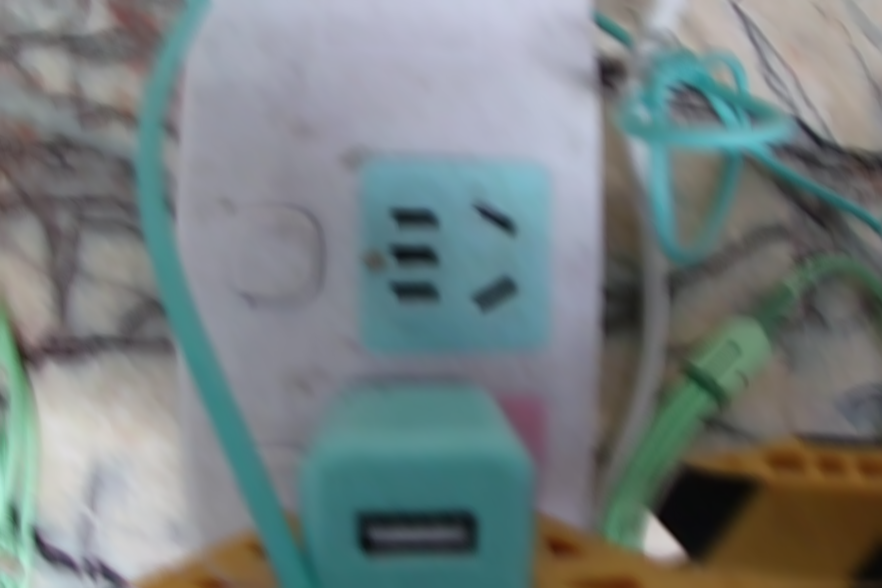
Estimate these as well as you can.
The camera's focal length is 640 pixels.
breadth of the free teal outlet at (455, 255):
33 millimeters
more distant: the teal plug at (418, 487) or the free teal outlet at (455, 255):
the free teal outlet
